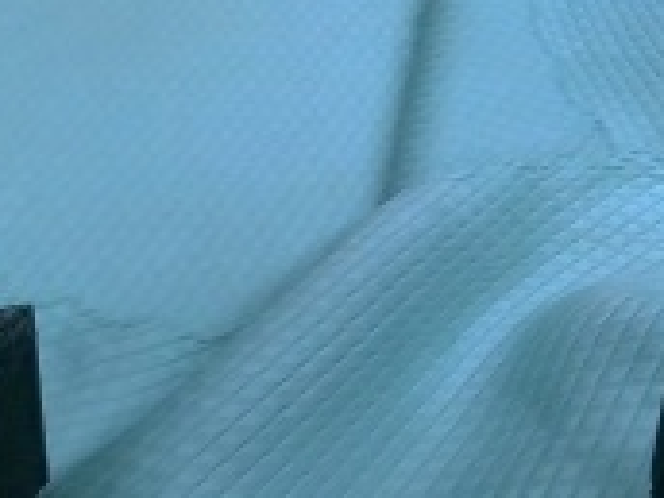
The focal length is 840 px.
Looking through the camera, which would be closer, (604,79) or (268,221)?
(268,221)

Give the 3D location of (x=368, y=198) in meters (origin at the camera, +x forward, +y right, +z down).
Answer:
(0.152, 0.006, -0.009)

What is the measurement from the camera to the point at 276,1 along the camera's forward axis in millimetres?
174

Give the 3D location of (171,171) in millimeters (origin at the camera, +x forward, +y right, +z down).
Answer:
(148, -29, -14)

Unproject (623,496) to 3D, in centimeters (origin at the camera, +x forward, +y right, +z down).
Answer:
(10.0, 3.4, 2.9)

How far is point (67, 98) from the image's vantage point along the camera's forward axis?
153 millimetres

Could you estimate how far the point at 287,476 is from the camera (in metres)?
0.098

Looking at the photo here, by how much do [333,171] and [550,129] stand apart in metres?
0.045

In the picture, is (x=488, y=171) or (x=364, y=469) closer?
(x=364, y=469)

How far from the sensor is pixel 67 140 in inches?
5.83

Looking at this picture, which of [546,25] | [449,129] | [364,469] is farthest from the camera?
[546,25]

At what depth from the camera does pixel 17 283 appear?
13.2cm

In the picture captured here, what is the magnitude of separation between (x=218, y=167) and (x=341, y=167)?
0.88 inches

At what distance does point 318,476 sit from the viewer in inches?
3.87

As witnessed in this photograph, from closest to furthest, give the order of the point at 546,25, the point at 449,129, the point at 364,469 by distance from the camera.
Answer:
the point at 364,469 < the point at 449,129 < the point at 546,25

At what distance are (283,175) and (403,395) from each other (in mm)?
59

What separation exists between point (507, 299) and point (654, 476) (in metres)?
0.030

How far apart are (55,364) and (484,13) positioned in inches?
4.53

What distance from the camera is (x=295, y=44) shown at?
0.169 metres

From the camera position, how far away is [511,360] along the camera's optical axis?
0.111 meters

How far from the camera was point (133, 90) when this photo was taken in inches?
6.16

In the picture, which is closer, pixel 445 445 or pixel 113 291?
pixel 445 445
